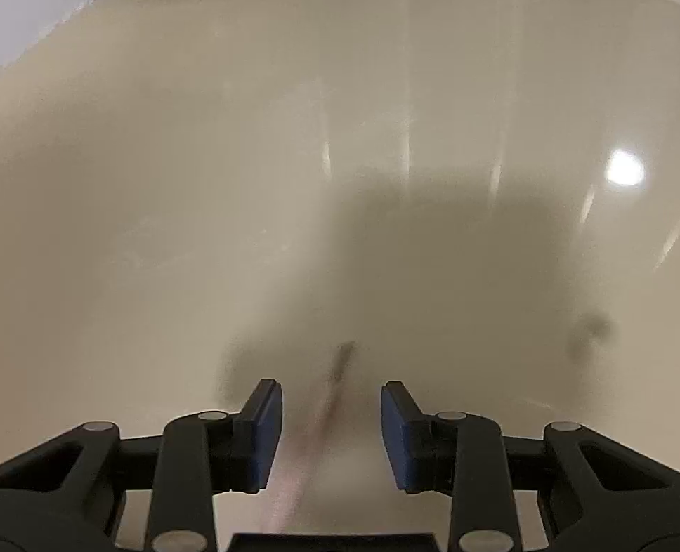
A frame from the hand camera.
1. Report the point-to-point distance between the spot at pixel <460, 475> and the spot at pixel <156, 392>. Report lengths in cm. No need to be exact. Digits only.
13
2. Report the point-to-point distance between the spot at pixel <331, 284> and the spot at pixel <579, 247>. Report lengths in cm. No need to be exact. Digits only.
10
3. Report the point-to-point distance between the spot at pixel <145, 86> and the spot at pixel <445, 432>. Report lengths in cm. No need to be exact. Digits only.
28
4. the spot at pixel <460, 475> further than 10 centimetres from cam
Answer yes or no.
No
